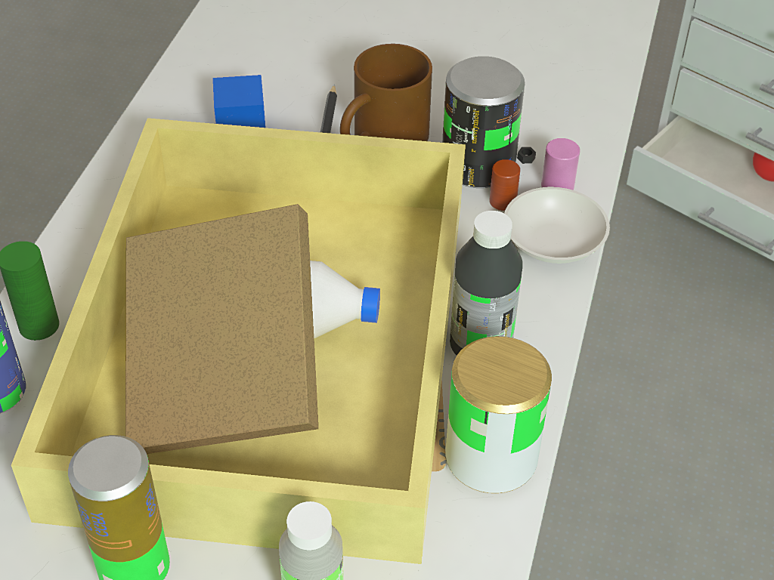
The actual distance between the mug at (387, 103) and the box at (220, 331) is close to 33.4cm.
Relative to the camera, the can at (119, 509) sits at a depth of 82.2cm.
Looking at the mug at (387, 103) and the box at (220, 331), the one further back is the mug.
The real-world distance between the can at (119, 509) and pixel (749, 500) is approximately 143.3cm.
